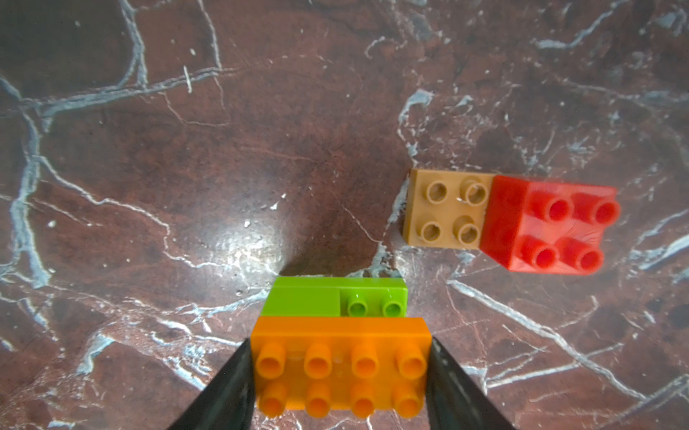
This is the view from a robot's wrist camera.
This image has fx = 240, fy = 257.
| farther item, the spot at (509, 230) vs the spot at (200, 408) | the spot at (509, 230) |
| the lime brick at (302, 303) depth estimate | 9.8 cm |
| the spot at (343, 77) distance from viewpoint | 10.0 cm |
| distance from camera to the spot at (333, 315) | 9.4 cm |
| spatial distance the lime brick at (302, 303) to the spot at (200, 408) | 4.3 cm |
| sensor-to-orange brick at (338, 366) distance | 8.4 cm |
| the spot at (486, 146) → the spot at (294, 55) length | 9.0 cm |
